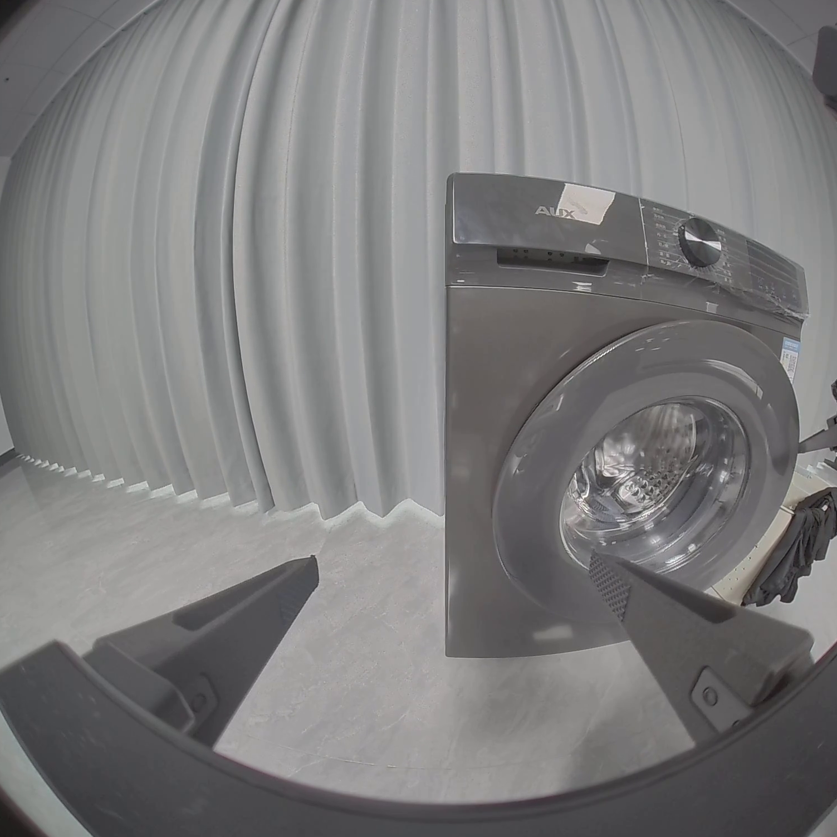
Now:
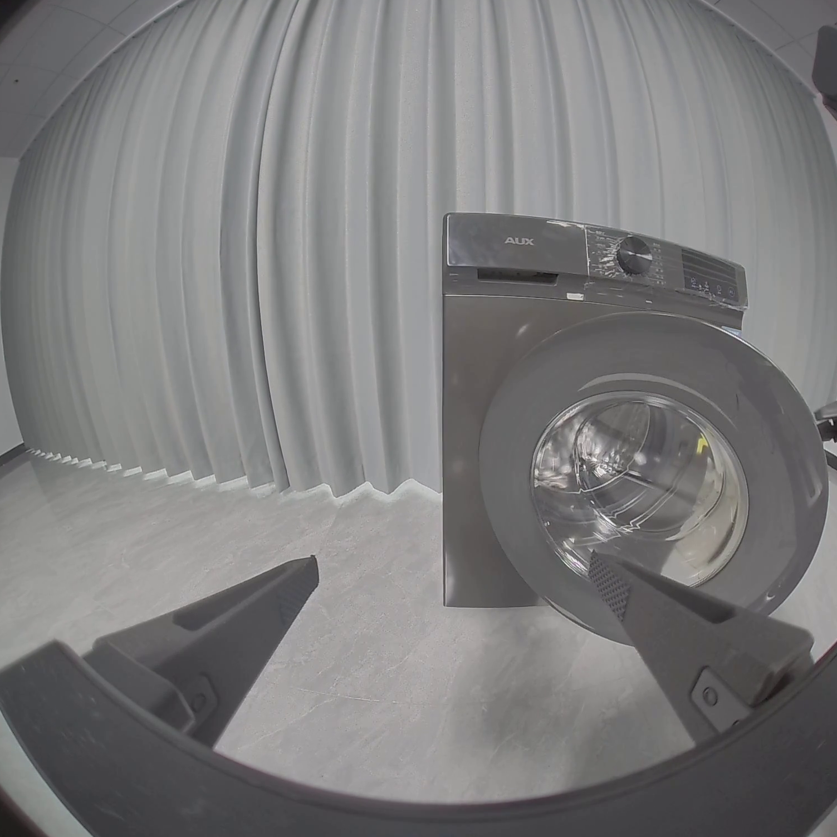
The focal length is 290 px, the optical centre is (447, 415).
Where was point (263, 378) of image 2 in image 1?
[242, 388]
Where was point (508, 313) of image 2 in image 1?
[539, 314]
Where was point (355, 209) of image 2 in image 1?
[343, 193]
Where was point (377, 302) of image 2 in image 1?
[368, 300]
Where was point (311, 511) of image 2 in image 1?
[298, 534]
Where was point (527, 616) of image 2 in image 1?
[537, 662]
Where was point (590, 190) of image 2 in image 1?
[611, 176]
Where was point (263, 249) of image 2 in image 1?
[240, 242]
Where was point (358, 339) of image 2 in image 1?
[347, 343]
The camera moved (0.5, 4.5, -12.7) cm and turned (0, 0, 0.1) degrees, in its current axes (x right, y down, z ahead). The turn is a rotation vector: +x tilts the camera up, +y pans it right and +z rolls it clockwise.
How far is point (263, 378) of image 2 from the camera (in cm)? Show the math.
Match in image 1: (242, 388)
Lens distortion: too large to triangulate
Depth by eye ≈ 92.4 cm
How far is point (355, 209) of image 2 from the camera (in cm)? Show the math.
Match in image 1: (343, 193)
Lens distortion: too large to triangulate
Depth by eye ≈ 78.0 cm
